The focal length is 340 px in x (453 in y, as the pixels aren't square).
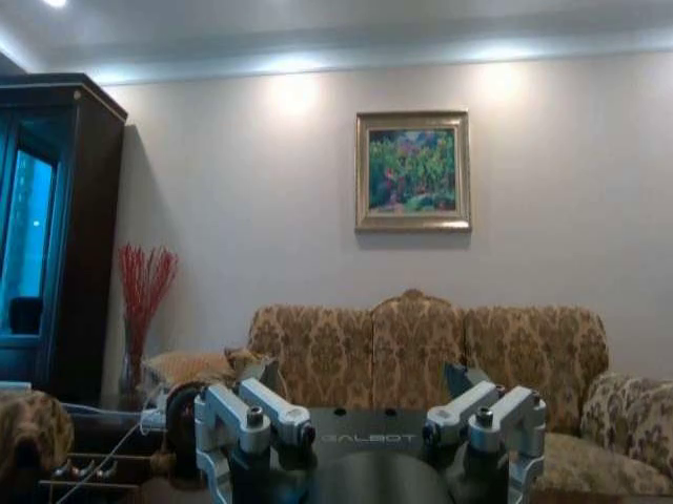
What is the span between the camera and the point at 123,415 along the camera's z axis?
161.0cm

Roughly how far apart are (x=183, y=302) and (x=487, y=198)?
2174 millimetres

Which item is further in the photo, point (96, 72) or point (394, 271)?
point (96, 72)

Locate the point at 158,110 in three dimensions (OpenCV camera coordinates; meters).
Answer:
(-1.417, -0.853, 2.639)

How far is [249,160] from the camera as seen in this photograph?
250.5 centimetres

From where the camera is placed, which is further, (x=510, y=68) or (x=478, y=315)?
(x=510, y=68)

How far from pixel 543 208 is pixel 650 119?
2.852 ft

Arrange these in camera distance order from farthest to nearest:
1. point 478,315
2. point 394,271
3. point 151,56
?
point 151,56
point 394,271
point 478,315

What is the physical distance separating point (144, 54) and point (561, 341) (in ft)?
10.66

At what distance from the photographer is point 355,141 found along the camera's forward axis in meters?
2.42

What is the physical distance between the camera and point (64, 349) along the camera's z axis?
81.88 inches

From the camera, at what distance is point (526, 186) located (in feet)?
7.56

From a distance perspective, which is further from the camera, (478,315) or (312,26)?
(312,26)

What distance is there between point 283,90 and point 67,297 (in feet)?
5.78

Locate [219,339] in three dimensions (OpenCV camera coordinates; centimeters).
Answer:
(-82.4, 42.6, 231.9)

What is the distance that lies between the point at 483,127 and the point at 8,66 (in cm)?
357.9

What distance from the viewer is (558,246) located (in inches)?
87.62

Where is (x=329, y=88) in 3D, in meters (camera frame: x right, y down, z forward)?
(-0.077, -0.938, 2.533)

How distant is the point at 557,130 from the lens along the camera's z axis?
7.678 ft

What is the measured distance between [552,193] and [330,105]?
1604 mm

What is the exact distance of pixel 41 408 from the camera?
1.01 m

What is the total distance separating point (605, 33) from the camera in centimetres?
238.3

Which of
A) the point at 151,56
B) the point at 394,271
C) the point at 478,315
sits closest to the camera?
the point at 478,315
